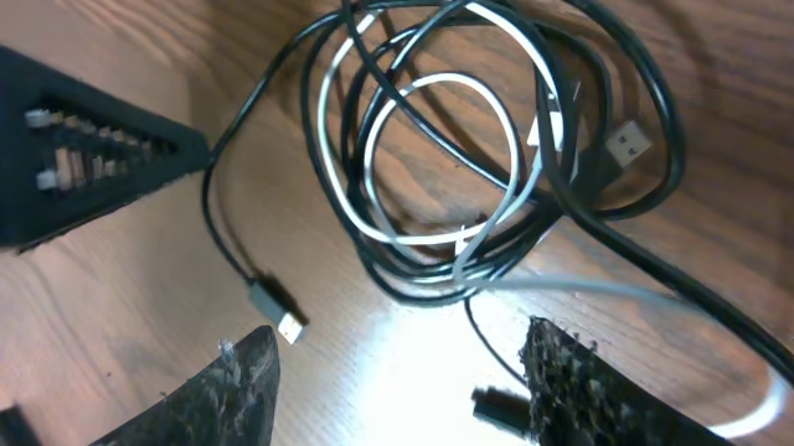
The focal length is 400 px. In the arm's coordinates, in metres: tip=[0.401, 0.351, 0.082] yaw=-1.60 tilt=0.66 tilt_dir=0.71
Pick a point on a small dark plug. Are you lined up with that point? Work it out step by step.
Small dark plug: at (496, 406)
Where the gripper would land, going straight down: (490, 310)
Offset right in the picture ≈ 0.002 m
Offset up in the picture ≈ -0.042 m
Picture right, in the arm's axes = (cos(yaw), sin(yaw)) = (cos(-1.60), sin(-1.60)) = (-0.029, -1.000)
Picture up, in the arm's axes = (-sin(yaw), cos(yaw)) = (1.000, -0.029)
Move = offset right × picture right + offset up × picture up = 0.002 × (-0.029, -1.000) + (-0.042) × (1.000, -0.029) = (-0.042, -0.001) m
Goal = tip + move = (0.401, 0.351) + (-0.042, -0.001) = (0.359, 0.350) m
Length of the move = √((-0.042)² + (-0.001)²) = 0.042 m
Lined up (within 0.02 m)? 0.042 ≥ 0.02, so no
